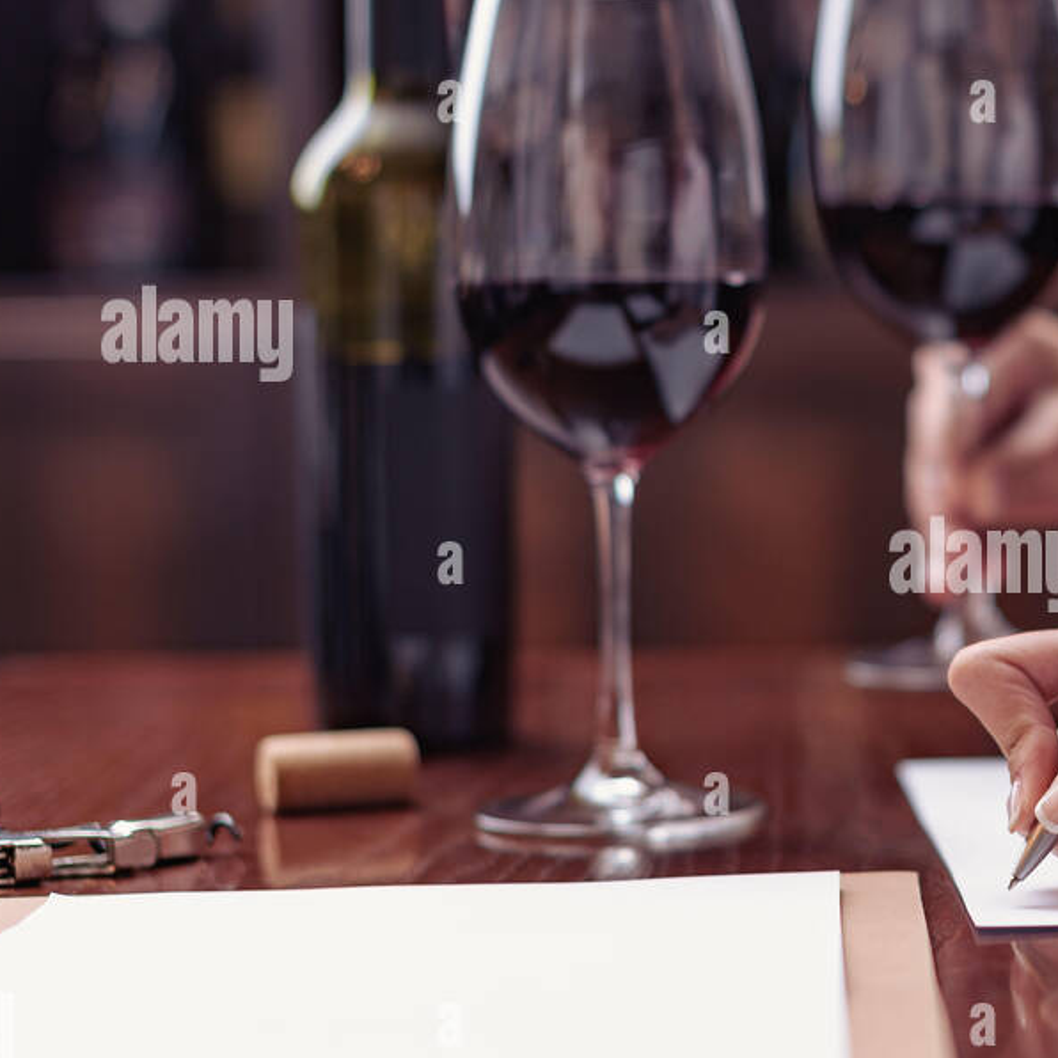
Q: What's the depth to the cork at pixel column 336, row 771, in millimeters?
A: 1001 millimeters.
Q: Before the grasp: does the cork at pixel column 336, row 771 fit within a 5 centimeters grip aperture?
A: Yes.
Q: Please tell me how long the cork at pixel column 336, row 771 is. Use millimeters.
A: 44 millimeters.
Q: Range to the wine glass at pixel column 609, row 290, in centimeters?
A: 94.5 centimeters.
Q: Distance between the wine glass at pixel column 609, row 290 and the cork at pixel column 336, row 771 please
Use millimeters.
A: 161 millimeters.
